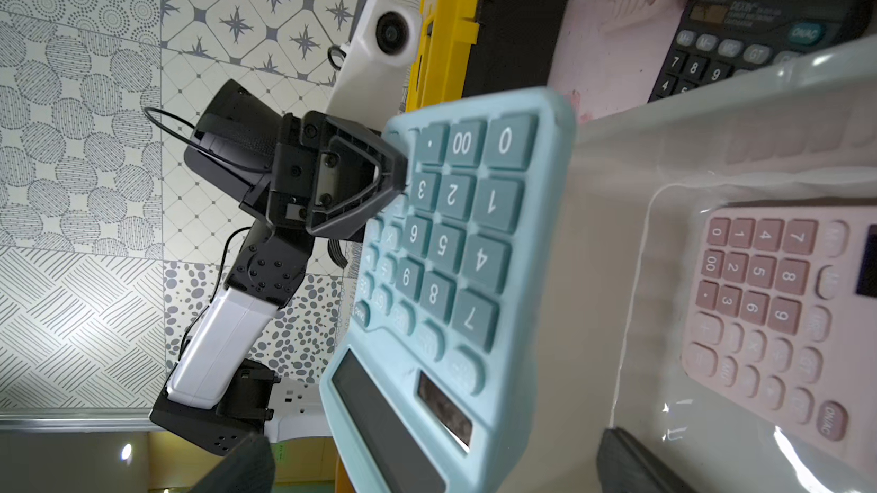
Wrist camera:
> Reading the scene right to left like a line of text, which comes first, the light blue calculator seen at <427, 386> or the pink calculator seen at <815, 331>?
The pink calculator.
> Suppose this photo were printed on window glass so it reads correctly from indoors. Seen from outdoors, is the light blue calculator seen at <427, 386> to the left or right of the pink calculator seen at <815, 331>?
Right.
